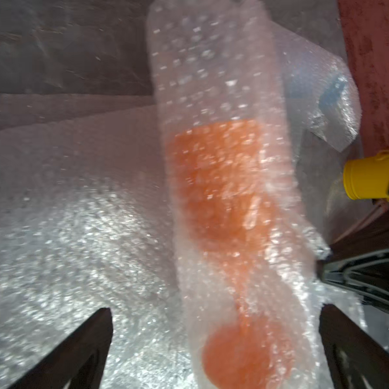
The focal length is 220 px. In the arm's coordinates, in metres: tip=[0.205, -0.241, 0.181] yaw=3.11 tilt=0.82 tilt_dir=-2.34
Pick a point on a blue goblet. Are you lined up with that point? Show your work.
Blue goblet: at (332, 91)
Going straight down, the gripper lands at: (124, 257)
Offset right in the image ≈ 0.332 m
Offset up in the image ≈ 0.251 m
Image right, in the arm's axes = (cos(yaw), sin(yaw)) = (cos(3.11), sin(3.11)) = (-1.000, 0.032)
Image up, in the arm's axes = (-sin(yaw), cos(yaw)) = (-0.032, -1.000)
Move = offset right × image right + offset up × image up = 0.332 × (-1.000, 0.032) + 0.251 × (-0.032, -1.000) = (-0.340, -0.240) m
Target = tip + move = (0.205, -0.241) + (-0.340, -0.240) = (-0.135, -0.481) m
Distance to move = √((-0.340)² + (-0.240)²) = 0.416 m
Lined up (within 0.02 m)? 0.416 ≥ 0.02, so no
